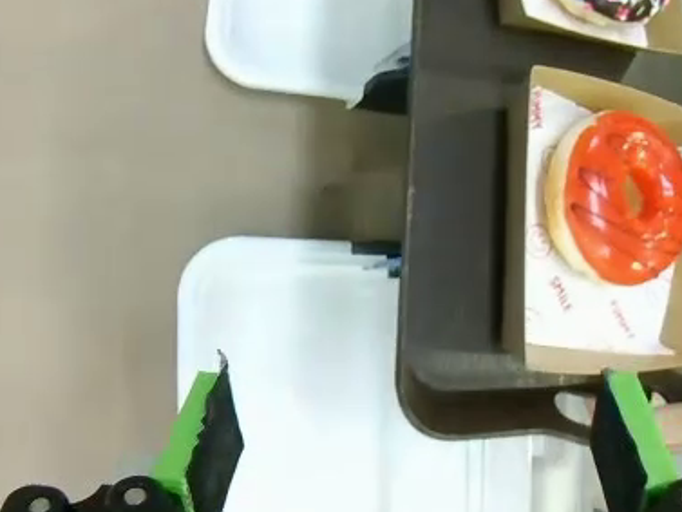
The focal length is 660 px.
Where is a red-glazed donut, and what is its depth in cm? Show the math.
Location: (621, 243)
Edges: (617, 111), (617, 283)
Size in the image = 283 − 111 = 172 px
Actual size ≈ 8.5 cm
Depth = focal length × actual size / size in the image = 660 × 8.5 / 172 = 32.6 cm
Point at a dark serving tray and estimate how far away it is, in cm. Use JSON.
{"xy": [464, 388], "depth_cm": 29.9}
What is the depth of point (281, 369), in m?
0.47
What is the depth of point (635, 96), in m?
0.33
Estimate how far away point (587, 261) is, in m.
0.30
